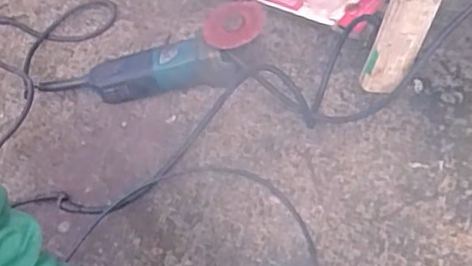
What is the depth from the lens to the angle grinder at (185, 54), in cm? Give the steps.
Edge pixels: (93, 90), (263, 9)
Actual span across the view ~ 26.6 cm
Span in the image = sqrt((263 - 93)**2 + (90 - 9)**2) = 188 px
Focal length ~ 620 px
Distance = focal length * actual span / span in the image = 620 * 26.6 / 188 = 87.7 cm
